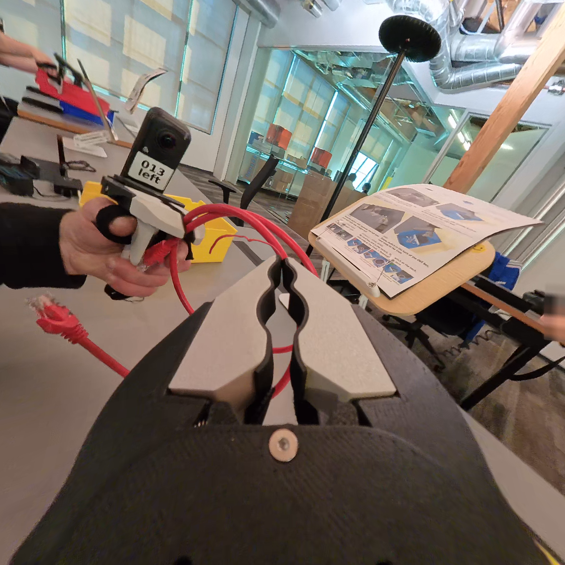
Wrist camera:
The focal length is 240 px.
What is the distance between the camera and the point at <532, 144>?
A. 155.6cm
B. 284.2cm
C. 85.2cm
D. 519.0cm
B.
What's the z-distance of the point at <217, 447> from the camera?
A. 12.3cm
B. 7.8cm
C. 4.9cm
C.
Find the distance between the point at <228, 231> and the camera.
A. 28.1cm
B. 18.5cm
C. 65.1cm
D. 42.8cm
C.
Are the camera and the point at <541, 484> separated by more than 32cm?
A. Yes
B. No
A.
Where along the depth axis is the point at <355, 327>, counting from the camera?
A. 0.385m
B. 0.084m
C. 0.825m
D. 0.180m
B.
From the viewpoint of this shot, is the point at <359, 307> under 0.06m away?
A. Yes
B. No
B.
